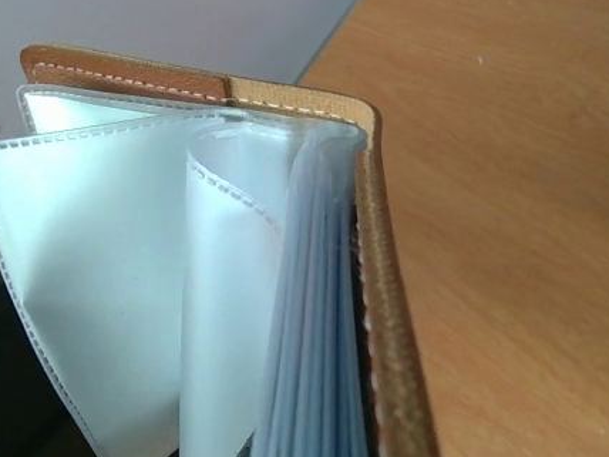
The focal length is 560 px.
[INFO] deeper object, the point at column 461, row 332 vs the point at column 221, row 56: the point at column 221, row 56
[INFO] foreground pick, the point at column 251, row 66 vs the point at column 231, row 108: the point at column 231, row 108
[INFO] the point at column 578, row 433 distance from viewpoint: 322mm
[INFO] the point at column 125, row 292 camera range: 148mm
[INFO] the point at column 474, row 335 camera range: 388mm
[INFO] Euclidean the point at column 125, row 292–the point at column 578, row 433: 292mm
[INFO] estimated 3D distance, the point at column 474, row 335 to the point at column 221, row 56: 437mm
